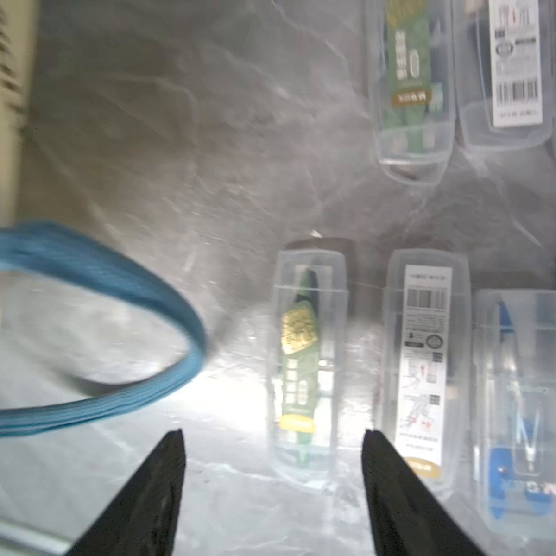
Are you pointing at the green-labelled case at <306, 366> closely enough that the miss is under 4 cm? Reply YES or NO.
NO
What's the camera depth reading for the green-labelled case at <306, 366>? I need it in centimeters.
20.1 cm
